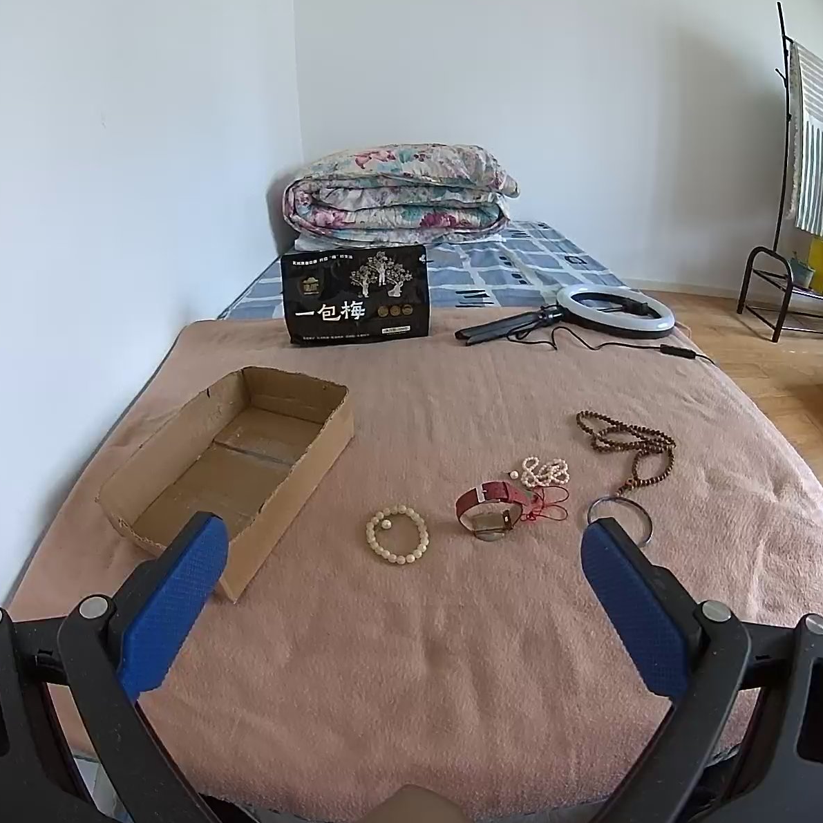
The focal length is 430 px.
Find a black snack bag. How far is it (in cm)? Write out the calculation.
Location: (343, 296)
Opposite edges: (283, 299), (428, 290)
Apparent size = √((428 − 283)² + (299 − 290)²) = 145 px
Actual size ≈ 23.1 cm
Depth = focal length × actual size / apparent size = 430 × 23.1 / 145 = 68.5 cm
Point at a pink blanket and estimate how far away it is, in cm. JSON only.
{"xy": [474, 673], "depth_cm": 25.9}
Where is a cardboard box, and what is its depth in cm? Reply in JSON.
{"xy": [251, 445], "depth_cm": 47.2}
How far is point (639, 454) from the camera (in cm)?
42.7
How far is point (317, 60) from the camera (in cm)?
129.3
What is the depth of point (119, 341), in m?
0.549
